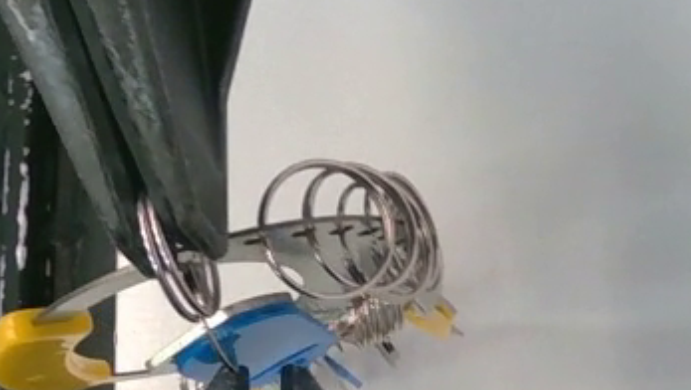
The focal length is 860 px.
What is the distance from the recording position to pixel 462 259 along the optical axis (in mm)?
347

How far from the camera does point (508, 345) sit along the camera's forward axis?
1.103 ft

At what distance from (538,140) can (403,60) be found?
6.6cm

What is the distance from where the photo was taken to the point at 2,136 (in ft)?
1.220

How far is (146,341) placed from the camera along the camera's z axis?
345 millimetres

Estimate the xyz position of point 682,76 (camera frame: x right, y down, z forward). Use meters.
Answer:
(0.134, -0.046, 0.364)

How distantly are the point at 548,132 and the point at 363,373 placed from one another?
123mm

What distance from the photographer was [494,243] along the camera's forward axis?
13.70 inches

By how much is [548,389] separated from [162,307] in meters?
0.158

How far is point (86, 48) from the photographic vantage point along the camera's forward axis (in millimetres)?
108

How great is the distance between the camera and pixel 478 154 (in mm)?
359

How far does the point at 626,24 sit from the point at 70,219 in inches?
9.76

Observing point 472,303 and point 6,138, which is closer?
point 472,303

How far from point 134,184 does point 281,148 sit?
0.834 feet

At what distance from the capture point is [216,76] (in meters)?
0.136

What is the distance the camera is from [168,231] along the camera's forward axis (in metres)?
0.113

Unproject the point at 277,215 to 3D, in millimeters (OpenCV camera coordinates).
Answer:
(-29, 9, 357)

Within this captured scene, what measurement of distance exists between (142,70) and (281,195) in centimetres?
25.2

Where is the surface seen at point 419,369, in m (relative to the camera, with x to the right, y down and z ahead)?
(0.028, 0.069, 0.335)
